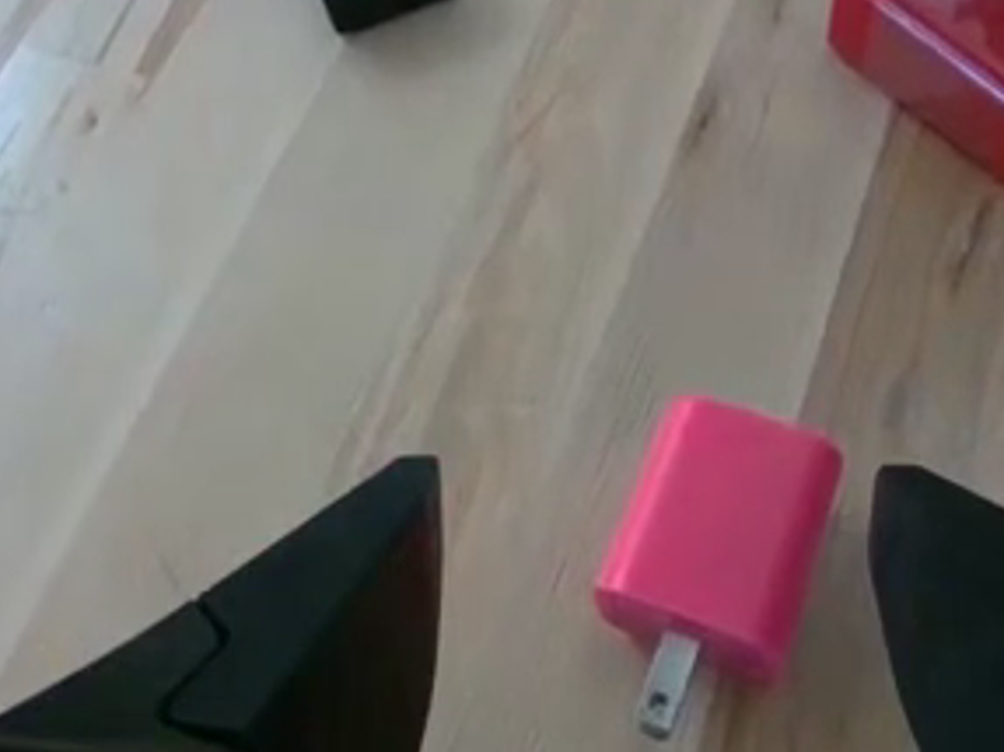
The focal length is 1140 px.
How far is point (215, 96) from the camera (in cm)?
28.9
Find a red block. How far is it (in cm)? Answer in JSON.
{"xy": [1002, 19], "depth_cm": 23.9}
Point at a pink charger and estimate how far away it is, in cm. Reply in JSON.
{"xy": [722, 529], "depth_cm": 18.9}
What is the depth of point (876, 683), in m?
0.207
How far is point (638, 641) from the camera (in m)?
0.216
